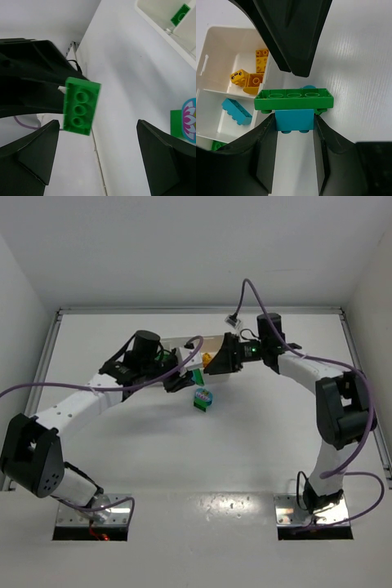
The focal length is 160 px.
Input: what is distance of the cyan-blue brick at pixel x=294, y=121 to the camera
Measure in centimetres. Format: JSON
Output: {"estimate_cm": 13.3}
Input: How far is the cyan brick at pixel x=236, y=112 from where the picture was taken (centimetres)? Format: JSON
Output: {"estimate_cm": 32.8}
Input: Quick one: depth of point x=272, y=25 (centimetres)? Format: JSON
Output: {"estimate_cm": 9.9}
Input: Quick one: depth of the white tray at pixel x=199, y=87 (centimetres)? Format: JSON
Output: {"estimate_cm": 31.1}
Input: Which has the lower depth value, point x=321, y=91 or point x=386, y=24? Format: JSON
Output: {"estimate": "point x=321, y=91"}
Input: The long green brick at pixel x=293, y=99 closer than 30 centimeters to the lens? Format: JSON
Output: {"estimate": true}
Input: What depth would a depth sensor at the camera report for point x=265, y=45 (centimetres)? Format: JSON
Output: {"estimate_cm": 33.7}
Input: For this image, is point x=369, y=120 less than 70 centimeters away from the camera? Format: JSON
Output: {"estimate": true}
